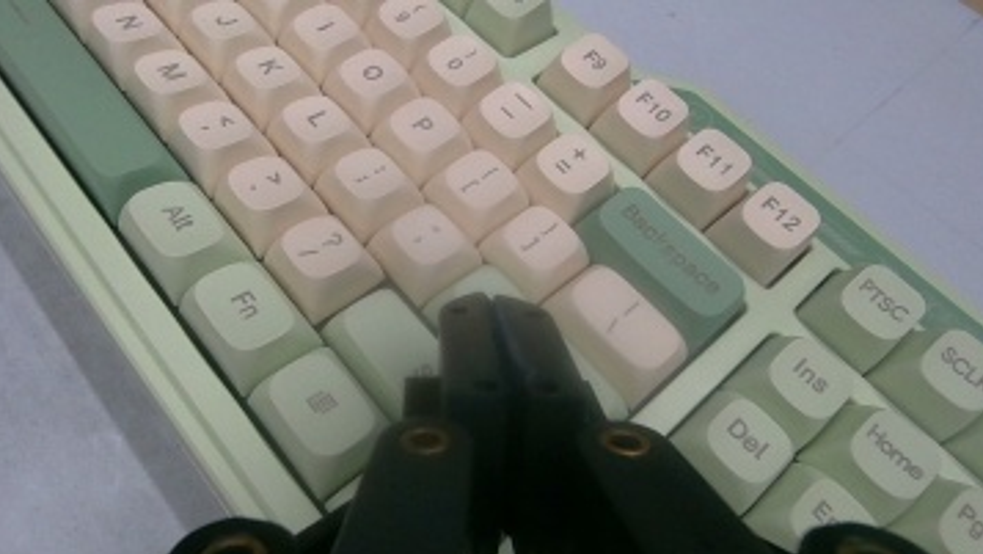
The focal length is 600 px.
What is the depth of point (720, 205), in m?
0.134
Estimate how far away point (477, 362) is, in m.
0.082
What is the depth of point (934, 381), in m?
0.117
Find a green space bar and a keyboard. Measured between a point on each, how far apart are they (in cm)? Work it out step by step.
Green space bar: pixel (97, 130), depth ≈ 12.2 cm
Keyboard: pixel (296, 166), depth ≈ 12.9 cm
Difference in the image plane ≈ 3.9 cm
Depth difference = 12.9 − 12.2 = 0.7 cm
Straight-line distance = √(difference in the image plane² + depth difference²) = √(3.9² + 0.7²) = 4.0 cm
